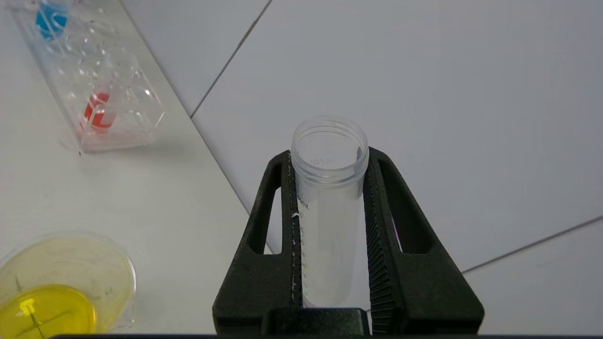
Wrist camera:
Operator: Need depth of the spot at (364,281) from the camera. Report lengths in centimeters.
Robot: 41.0 centimeters
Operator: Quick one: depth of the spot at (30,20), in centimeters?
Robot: 41.2 centimeters
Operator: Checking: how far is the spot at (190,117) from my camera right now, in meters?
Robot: 0.518 meters
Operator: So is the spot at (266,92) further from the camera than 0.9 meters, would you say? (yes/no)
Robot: No
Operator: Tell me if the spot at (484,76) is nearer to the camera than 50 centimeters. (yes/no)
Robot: Yes
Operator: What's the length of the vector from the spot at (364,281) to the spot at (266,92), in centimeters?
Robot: 29.0 centimeters
